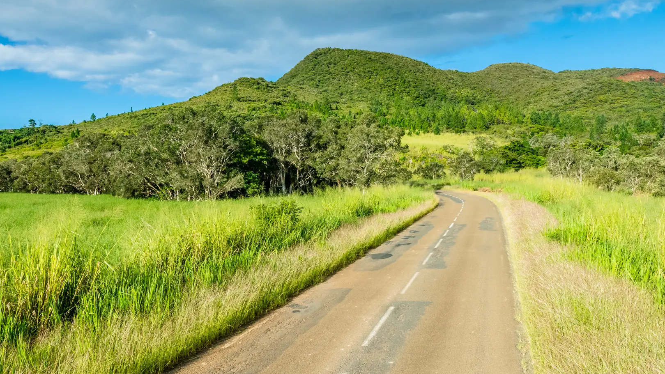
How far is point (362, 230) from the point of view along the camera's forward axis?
53.2ft

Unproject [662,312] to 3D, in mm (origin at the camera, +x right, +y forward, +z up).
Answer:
(5436, 5794, -2068)

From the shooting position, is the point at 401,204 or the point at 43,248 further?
the point at 401,204

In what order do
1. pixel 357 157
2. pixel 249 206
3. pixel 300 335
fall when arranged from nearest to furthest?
1. pixel 300 335
2. pixel 249 206
3. pixel 357 157

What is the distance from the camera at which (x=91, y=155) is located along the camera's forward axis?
5633 cm

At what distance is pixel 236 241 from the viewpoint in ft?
35.3

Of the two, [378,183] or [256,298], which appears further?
[378,183]

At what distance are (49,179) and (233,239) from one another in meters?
65.3

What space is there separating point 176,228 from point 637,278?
1099 cm

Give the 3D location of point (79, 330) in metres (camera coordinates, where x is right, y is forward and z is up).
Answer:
(-3.87, 5.81, -2.20)

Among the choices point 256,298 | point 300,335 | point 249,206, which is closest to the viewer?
point 300,335

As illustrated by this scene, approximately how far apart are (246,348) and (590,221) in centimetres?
1121

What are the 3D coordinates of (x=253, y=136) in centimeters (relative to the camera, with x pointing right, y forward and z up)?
(-1045, 4823, 670)

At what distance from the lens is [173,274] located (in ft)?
26.7

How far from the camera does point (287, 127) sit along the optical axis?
4726cm

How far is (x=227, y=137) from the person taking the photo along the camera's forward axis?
40904mm

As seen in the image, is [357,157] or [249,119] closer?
[357,157]

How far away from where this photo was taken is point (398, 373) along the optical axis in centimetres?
559

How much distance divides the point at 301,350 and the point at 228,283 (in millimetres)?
2999

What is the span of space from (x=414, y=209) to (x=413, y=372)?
21.1 metres

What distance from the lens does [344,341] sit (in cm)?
665

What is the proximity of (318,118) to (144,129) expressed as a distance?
2298 cm

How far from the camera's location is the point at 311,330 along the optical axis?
23.5 feet
